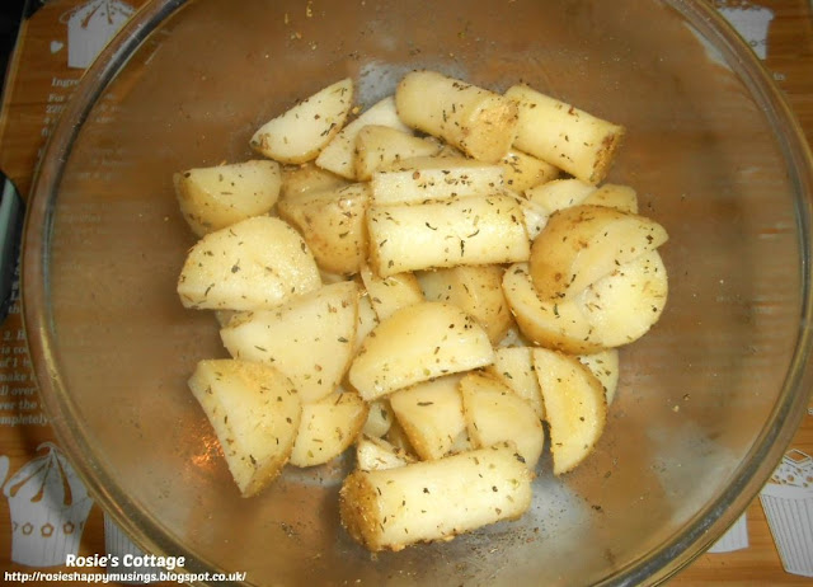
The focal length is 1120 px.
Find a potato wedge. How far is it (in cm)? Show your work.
Pixel: (433, 498)
Edges: (342, 519), (530, 478)
Span in pixels = √((530 - 342)² + (519 - 478)²) = 192 px
Actual span ≈ 5.8 cm
Distance = focal length · actual span / span in pixels = 1120 · 5.8 / 192 = 33.8 cm
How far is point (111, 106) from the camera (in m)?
0.362
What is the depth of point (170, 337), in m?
0.369
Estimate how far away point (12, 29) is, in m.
0.437
